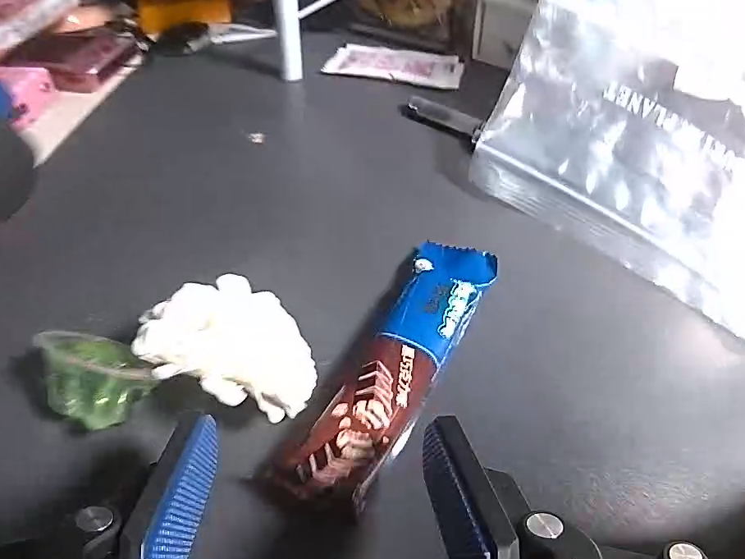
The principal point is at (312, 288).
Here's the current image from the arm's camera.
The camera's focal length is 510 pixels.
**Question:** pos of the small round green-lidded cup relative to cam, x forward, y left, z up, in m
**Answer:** (0.138, 0.063, -0.025)

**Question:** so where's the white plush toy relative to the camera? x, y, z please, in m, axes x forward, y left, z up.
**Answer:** (0.145, 0.024, -0.011)

